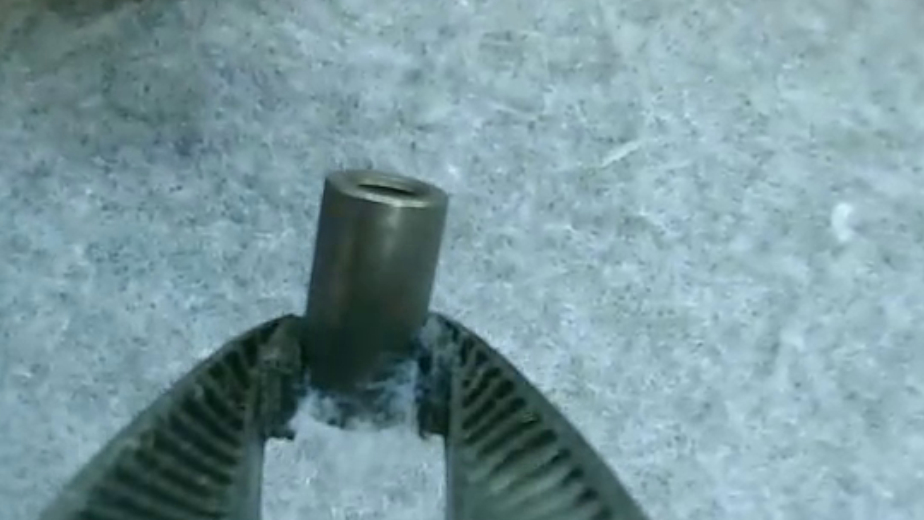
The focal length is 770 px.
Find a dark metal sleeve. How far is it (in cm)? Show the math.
Position in the image: (382, 223)
Edge pixels: (353, 389), (389, 175)
Size in pixels = sqrt((389 - 353)^2 + (389 - 175)^2) = 217 px
Physical size: about 3.0 cm
Depth = focal length * physical size / size in pixels = 770 * 3.0 / 217 = 10.6 cm
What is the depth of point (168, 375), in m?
0.170
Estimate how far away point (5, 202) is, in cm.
17.8
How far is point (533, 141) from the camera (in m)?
0.182
